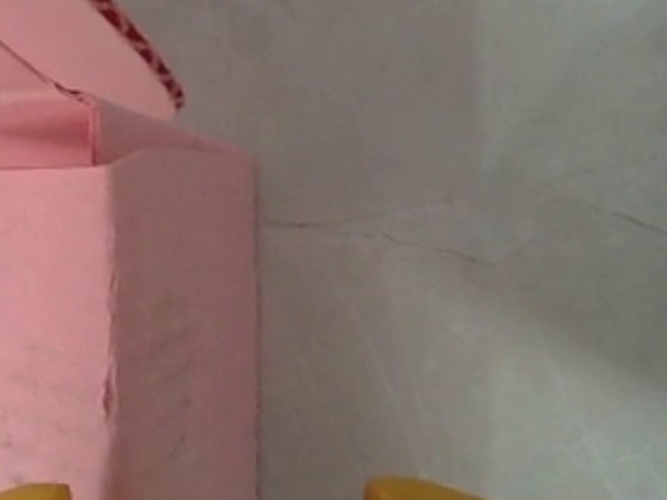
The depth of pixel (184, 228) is 11 cm.
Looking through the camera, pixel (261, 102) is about 13 cm away.
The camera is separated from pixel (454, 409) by 13 cm.
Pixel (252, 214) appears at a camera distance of 13 cm.
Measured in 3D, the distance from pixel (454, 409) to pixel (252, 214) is 4 cm.
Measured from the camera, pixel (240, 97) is 13 cm away.
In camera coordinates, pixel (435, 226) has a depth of 13 cm.
